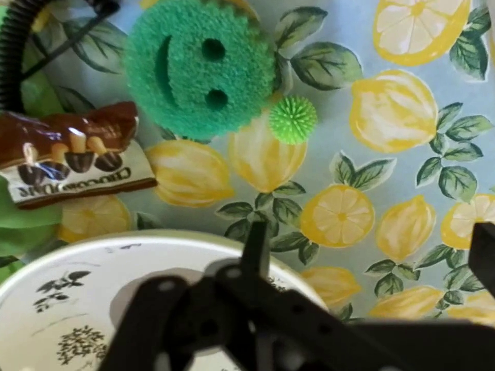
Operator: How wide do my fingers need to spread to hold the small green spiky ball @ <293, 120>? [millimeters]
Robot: Measured across, the small green spiky ball @ <293, 120> comes to 38 mm.
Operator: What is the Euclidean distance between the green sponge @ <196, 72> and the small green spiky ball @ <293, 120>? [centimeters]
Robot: A string stretched from the green sponge @ <196, 72> to the small green spiky ball @ <293, 120> would measure 7.6 cm.
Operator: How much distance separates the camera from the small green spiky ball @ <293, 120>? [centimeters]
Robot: Along the camera's viewing axis, the small green spiky ball @ <293, 120> is 28.4 cm out.
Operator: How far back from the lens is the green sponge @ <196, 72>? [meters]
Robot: The depth of the green sponge @ <196, 72> is 0.251 m.
